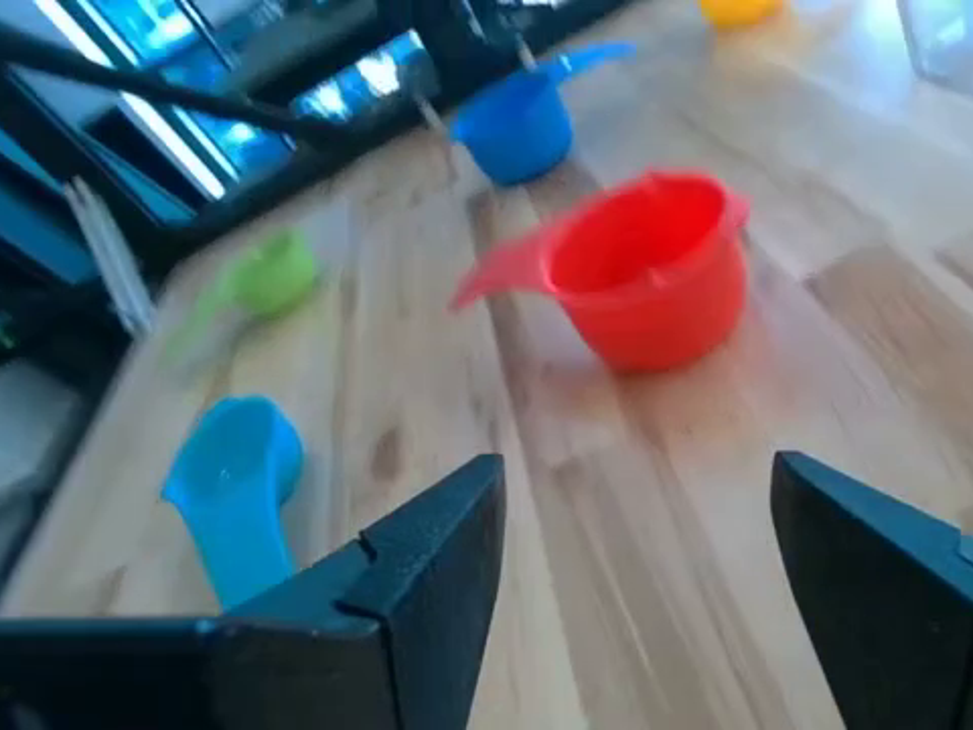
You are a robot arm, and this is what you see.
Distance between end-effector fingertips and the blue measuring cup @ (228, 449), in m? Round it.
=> 0.29 metres.
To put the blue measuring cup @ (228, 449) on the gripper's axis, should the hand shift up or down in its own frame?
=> Down.
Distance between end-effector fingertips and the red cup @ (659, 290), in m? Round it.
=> 0.13 metres.
